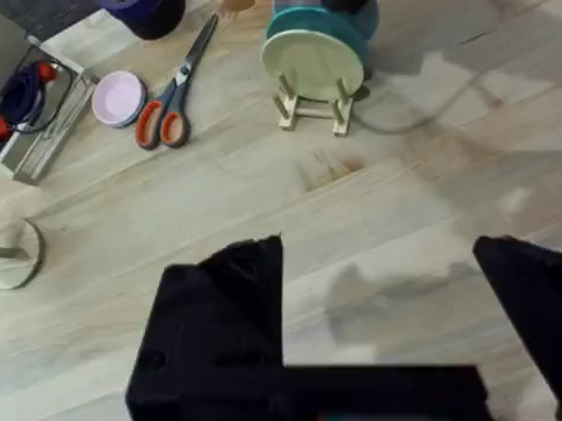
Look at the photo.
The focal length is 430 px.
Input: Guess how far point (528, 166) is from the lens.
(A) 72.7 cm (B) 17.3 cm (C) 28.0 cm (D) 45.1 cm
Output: D
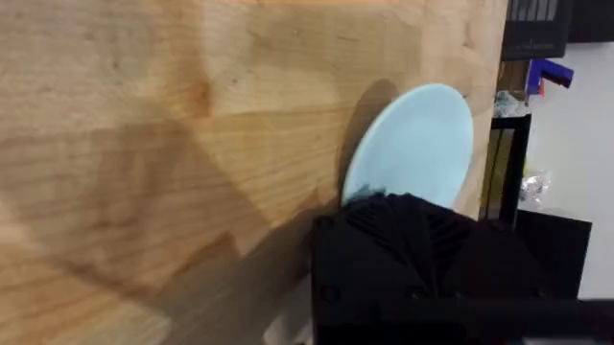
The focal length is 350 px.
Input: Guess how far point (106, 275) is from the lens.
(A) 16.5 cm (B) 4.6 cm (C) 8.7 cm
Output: C
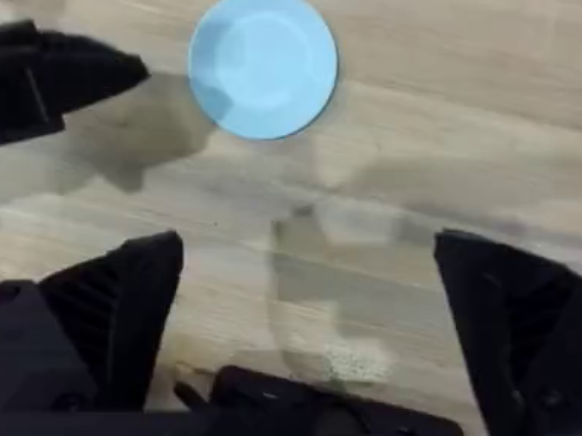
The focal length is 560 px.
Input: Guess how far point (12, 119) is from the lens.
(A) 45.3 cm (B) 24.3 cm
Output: B
